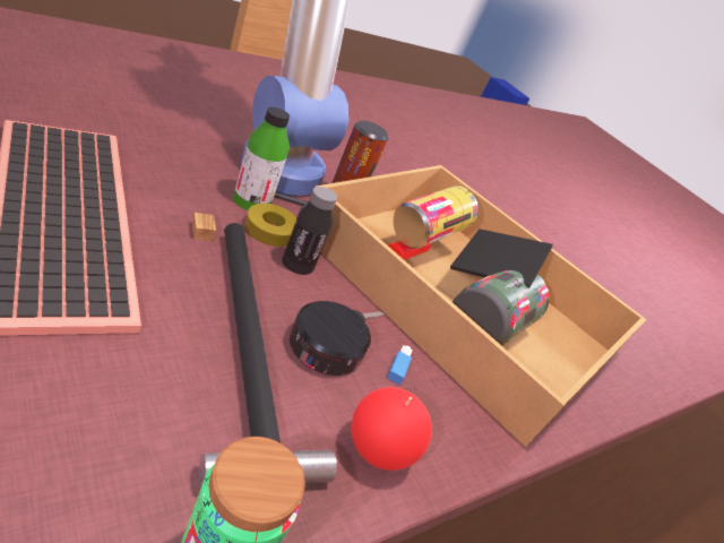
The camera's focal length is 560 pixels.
Depth to the jar at 503,303, please. I need it in mm. Answer: approx. 666 millimeters
Along the viewing direction, how far away is the bottle at 263,161, in mm? Answer: approx. 722 millimeters
Could you estimate how far the block at 204,226 is from the camera, in mm? Answer: approx. 675 millimeters
